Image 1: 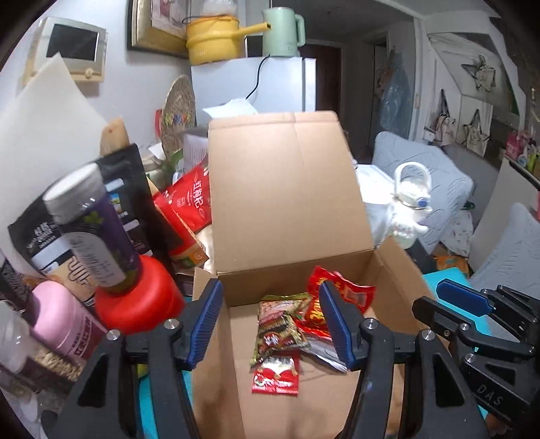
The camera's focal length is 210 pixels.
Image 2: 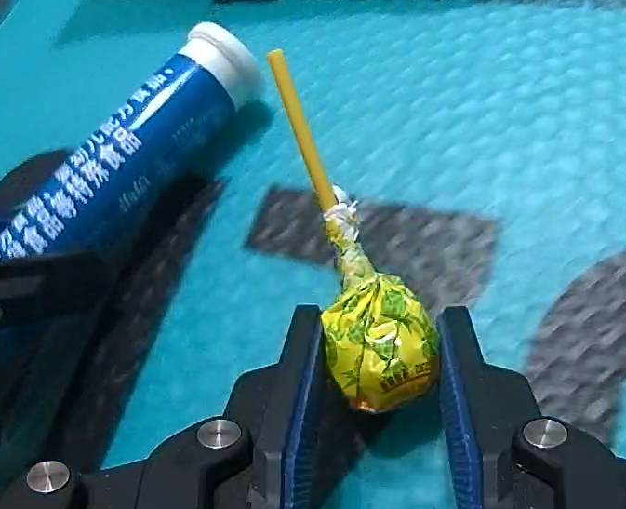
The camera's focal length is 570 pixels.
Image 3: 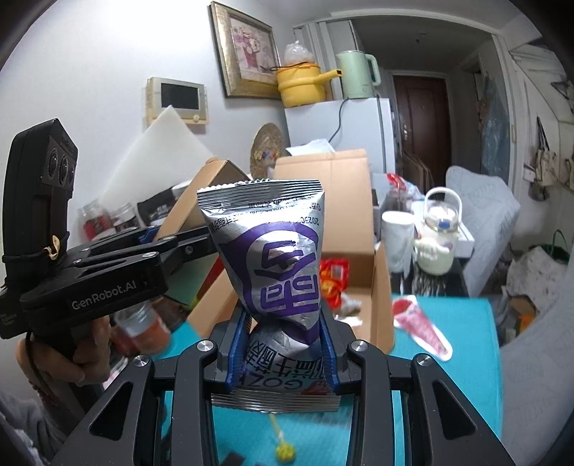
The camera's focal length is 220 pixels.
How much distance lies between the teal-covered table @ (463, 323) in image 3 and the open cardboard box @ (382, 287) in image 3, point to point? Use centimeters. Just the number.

19.7

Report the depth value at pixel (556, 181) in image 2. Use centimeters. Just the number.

14.3

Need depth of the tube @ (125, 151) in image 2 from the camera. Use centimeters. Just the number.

16.1

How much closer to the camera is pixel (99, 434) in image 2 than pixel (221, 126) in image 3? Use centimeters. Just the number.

56.6

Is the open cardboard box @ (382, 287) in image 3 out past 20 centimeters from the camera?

Yep

